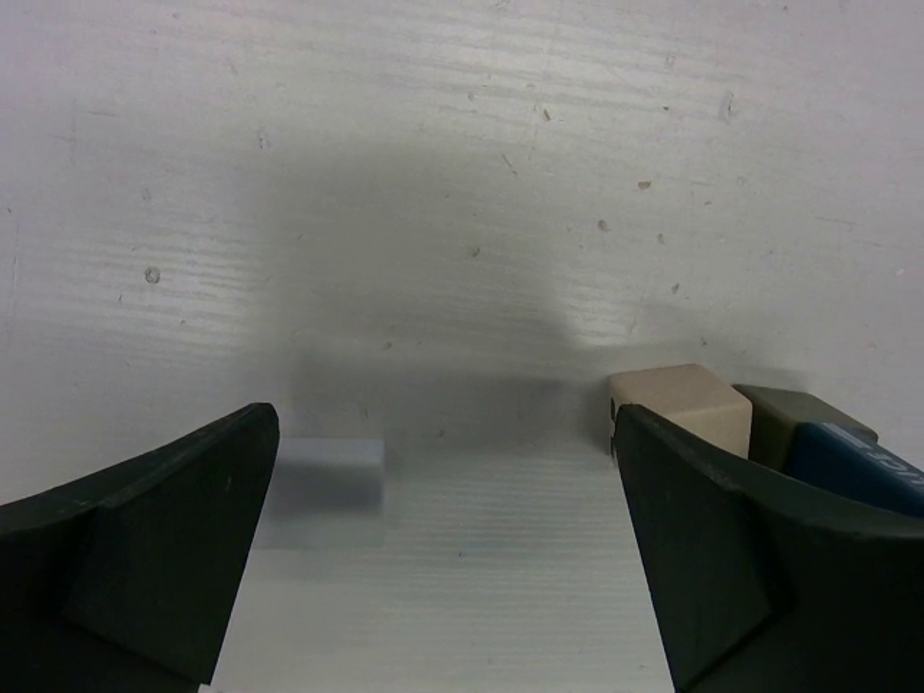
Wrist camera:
**Question:** Say whether the dark blue block is less than 4 centimetres from the pincer tips. Answer yes or no.
**Answer:** no

**Question:** From fingertips to the tan cube, what's the distance? (in centimeters) A rough figure will do. Say it as you would aloud.
**Answer:** seven centimetres

